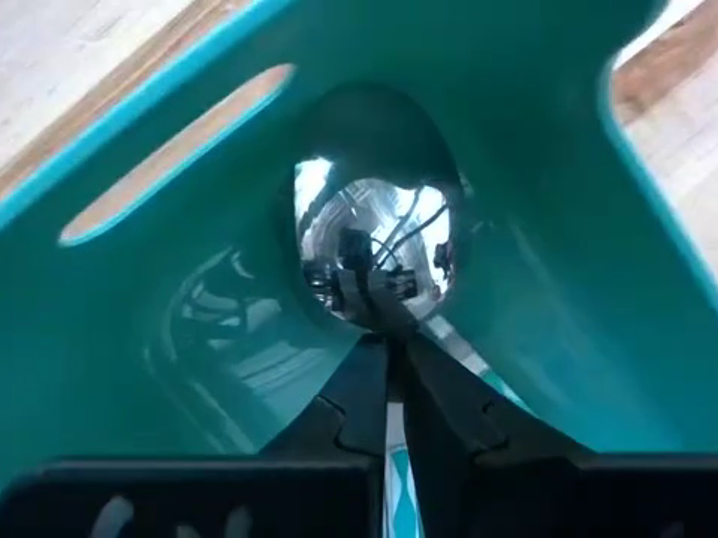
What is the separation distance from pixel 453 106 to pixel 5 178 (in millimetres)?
129

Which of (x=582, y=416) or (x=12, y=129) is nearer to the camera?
(x=12, y=129)

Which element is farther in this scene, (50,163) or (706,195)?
(706,195)

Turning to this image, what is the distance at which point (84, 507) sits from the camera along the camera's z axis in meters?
0.035

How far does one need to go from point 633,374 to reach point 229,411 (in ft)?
0.427

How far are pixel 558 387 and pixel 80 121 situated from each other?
0.165 meters

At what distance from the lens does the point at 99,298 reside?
13.8 cm

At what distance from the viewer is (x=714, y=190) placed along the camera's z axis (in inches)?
6.17

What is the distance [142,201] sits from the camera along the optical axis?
0.135 m

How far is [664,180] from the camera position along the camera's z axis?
154mm

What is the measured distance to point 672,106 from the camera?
15.1cm

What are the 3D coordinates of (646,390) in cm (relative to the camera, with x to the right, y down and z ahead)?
(9.5, 4.0, 16.0)

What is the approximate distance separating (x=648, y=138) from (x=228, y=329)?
5.61 inches

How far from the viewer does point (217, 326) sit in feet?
0.472

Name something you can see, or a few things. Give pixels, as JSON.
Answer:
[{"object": "teal bin", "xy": [588, 269]}, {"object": "teal-handled spoon", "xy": [371, 245]}]

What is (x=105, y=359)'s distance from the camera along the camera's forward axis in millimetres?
140

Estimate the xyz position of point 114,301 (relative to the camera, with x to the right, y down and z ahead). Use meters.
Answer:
(-0.071, 0.009, 0.139)
